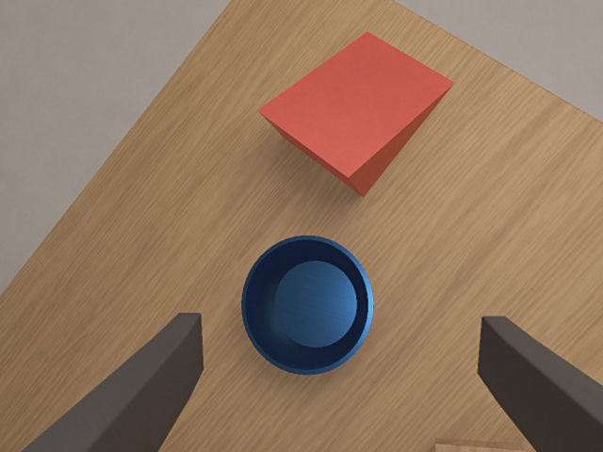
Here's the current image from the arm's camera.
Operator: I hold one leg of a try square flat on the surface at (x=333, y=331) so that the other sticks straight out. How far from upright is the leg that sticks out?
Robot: 0 deg.
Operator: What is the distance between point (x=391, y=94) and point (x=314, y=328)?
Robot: 19.5 centimeters.
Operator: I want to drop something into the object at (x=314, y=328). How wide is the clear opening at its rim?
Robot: 9.7 centimeters.
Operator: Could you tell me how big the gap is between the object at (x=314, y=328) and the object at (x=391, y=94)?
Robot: 4.3 centimeters.
